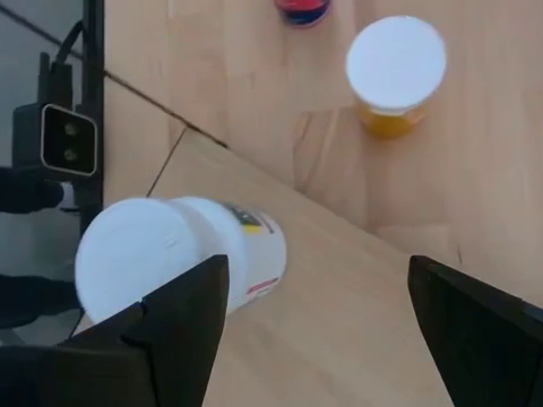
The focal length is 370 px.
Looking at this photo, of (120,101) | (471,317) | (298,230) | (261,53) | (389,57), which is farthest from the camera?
(120,101)

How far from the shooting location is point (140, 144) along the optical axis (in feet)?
0.910

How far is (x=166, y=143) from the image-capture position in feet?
0.890

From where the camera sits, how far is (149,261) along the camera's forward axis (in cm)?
10.9

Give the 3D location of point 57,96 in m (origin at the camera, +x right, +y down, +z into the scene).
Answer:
(-0.145, -0.072, 0.254)

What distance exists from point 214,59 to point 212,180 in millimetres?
109

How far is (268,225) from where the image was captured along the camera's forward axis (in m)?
0.176

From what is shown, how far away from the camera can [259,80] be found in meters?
0.256

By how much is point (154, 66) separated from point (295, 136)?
125mm

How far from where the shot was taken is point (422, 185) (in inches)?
8.66

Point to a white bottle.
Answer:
(180, 262)

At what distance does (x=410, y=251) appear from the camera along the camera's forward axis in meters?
0.218

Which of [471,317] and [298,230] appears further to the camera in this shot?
[298,230]

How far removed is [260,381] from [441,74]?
6.87 inches

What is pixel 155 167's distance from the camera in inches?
10.70

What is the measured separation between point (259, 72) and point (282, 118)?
0.123 feet

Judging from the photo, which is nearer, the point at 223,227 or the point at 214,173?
the point at 223,227

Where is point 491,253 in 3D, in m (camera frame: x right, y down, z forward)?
(0.128, 0.029, 0.206)
